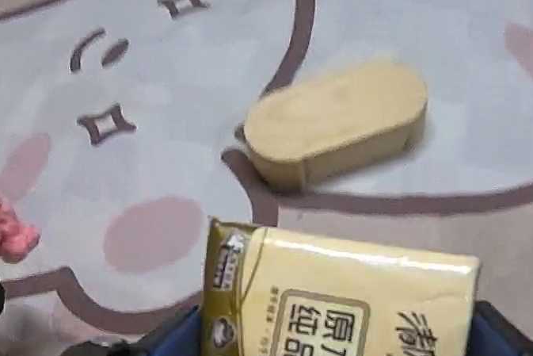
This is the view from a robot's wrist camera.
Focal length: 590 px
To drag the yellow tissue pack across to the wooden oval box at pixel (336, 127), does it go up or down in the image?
up
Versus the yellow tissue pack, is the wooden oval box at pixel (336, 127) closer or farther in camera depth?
farther
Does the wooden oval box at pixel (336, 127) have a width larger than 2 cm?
Yes
